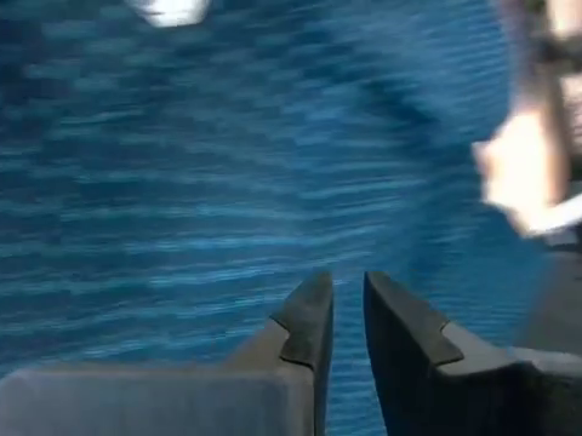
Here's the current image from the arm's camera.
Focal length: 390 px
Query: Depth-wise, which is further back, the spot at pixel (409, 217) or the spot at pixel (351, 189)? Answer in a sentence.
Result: Between the spot at pixel (409, 217) and the spot at pixel (351, 189), the one lying at greater depth is the spot at pixel (409, 217).
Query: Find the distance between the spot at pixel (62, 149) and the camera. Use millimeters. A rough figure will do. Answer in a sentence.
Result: The depth of the spot at pixel (62, 149) is 149 mm.
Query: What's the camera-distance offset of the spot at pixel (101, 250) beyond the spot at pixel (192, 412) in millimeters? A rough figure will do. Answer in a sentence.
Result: The depth of the spot at pixel (101, 250) exceeds that of the spot at pixel (192, 412) by 127 mm.
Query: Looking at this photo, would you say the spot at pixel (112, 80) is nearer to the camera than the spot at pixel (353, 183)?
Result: yes
